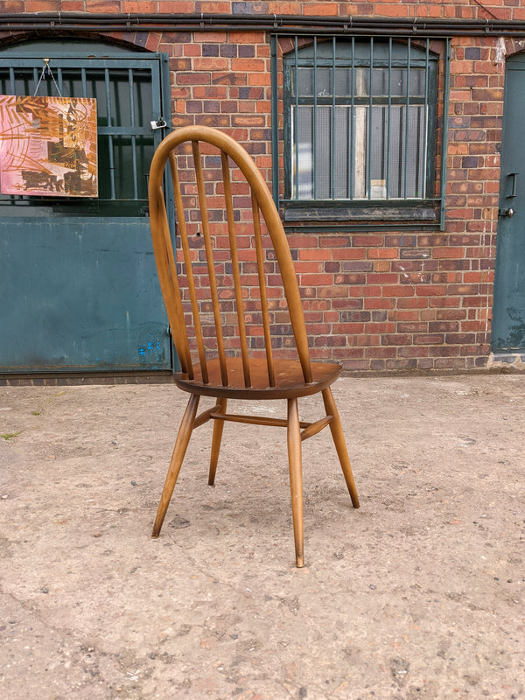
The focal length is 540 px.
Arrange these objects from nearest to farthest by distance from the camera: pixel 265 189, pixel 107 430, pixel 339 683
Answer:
pixel 339 683 → pixel 265 189 → pixel 107 430

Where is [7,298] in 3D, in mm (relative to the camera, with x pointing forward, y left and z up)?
(3180, 1511, 303)

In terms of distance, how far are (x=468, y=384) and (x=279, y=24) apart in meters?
2.37

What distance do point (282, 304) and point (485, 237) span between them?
1.36 m

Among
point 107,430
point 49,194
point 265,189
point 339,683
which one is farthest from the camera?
point 49,194

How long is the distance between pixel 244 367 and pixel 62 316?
7.34 feet

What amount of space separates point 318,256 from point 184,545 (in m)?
2.23

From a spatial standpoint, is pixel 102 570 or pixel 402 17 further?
pixel 402 17

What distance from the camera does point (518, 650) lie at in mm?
1039

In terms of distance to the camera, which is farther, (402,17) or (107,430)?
(402,17)

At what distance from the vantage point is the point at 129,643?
107 cm

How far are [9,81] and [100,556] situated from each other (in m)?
2.89

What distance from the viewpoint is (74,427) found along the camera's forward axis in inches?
98.3

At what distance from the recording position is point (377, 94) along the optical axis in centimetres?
324

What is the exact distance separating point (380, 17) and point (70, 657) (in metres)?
3.46

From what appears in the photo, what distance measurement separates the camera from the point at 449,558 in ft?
4.43

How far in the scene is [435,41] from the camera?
321 centimetres

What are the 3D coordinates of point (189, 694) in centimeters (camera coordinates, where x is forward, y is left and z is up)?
(94, 13, -61)

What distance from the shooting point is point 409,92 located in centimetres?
323

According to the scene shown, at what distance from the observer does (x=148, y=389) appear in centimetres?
320

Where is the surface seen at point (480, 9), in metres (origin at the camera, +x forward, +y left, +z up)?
(3.18, -1.29, 2.02)

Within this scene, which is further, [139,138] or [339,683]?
[139,138]

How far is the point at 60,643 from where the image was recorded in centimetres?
107
